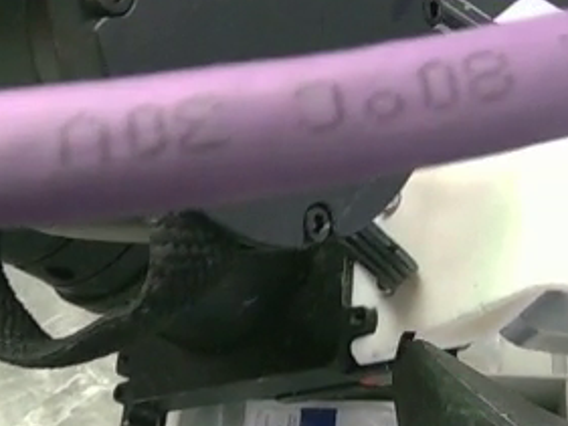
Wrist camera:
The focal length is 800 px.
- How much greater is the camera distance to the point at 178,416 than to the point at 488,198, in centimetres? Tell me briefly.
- The point at 178,416 is 14.3 centimeters farther back.
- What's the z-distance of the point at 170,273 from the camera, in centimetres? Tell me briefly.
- The depth is 8.9 centimeters.
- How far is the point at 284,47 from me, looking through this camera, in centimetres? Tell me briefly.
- I'd estimate 8.6 centimeters.
